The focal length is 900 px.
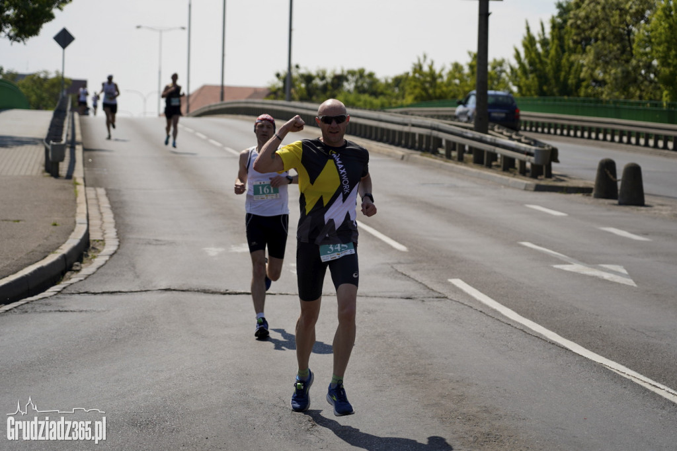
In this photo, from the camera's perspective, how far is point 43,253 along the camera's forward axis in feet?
34.7

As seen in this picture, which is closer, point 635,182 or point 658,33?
point 635,182

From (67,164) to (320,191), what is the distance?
15.4 metres

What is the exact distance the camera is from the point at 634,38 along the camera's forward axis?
188 ft

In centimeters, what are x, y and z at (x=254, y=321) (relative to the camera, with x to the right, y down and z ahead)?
(-78, 90, 838)

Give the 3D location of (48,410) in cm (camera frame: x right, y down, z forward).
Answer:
(-182, 116, 562)

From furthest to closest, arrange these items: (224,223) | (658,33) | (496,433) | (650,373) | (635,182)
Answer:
(658,33)
(635,182)
(224,223)
(650,373)
(496,433)

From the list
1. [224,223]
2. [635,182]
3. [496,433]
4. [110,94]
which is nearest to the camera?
[496,433]

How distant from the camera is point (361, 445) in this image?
5125 mm

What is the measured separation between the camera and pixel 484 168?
23.4 metres

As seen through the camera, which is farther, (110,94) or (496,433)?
(110,94)

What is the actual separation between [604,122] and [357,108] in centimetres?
1076

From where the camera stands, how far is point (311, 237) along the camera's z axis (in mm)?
5762

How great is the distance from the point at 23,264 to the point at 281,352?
161 inches

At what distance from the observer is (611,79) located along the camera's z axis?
56.8m

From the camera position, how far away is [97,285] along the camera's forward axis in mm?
9969

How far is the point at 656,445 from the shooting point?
5246mm

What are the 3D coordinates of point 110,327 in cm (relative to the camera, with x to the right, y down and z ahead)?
(-204, 91, 801)

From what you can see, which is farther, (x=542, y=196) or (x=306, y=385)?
(x=542, y=196)

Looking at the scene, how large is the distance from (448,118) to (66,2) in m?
22.7

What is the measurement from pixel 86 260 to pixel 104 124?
2725cm

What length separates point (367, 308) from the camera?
8945 millimetres

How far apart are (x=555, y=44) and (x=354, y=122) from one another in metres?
51.2
